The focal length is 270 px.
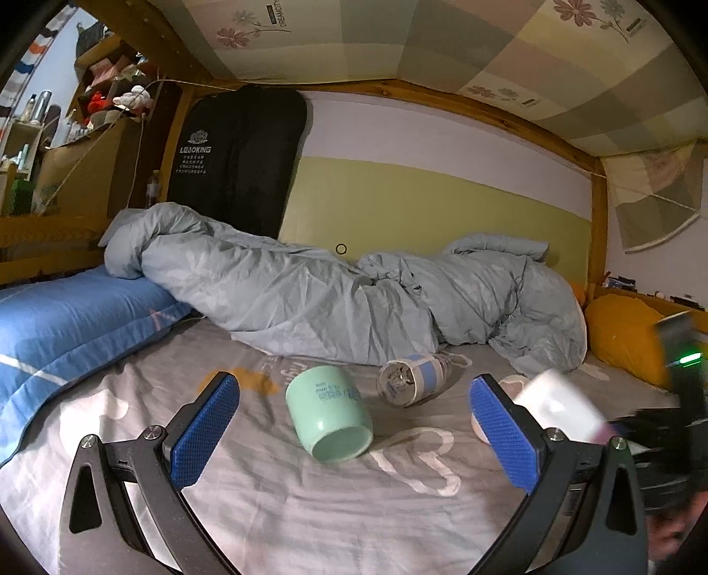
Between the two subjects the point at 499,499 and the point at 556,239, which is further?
the point at 556,239

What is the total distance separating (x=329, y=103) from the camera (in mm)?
875

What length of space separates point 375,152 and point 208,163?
0.63 metres

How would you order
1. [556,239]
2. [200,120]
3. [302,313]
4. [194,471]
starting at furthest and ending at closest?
1. [556,239]
2. [200,120]
3. [302,313]
4. [194,471]

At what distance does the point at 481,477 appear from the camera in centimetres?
24.3

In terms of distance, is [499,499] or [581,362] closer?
[499,499]

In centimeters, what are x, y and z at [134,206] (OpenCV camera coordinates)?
(-84.1, -34.3, 75.3)

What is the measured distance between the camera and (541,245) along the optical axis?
776 mm

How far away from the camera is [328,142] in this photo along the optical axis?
0.91 m

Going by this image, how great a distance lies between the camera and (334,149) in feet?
3.01

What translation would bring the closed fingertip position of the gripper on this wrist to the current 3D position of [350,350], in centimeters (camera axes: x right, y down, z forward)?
(-0.4, 7.3, 39.7)

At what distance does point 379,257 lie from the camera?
2.448 feet

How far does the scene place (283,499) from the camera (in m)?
0.19

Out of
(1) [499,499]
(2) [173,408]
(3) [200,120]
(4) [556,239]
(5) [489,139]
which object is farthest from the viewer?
(4) [556,239]

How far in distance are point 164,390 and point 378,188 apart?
91.1 centimetres

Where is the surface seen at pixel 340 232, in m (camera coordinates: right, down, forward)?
(-0.044, -0.230, 0.975)

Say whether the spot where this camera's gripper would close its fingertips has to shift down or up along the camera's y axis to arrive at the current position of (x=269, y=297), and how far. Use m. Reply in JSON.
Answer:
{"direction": "up", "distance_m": 0.031}

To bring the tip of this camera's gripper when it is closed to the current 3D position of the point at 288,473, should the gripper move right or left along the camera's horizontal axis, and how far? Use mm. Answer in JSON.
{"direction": "left", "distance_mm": 66}

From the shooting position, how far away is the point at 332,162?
92.7 cm

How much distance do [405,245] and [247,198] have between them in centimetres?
60.7

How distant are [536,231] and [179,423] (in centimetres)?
130.5

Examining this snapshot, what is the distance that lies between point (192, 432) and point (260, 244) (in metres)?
0.62

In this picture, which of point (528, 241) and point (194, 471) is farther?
point (528, 241)

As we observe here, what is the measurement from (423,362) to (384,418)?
0.12 m

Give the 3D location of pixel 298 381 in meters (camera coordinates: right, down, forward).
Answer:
(-0.064, 0.102, 0.304)

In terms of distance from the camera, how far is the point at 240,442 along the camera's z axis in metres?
0.26

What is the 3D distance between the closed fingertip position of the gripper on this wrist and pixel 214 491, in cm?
19.8
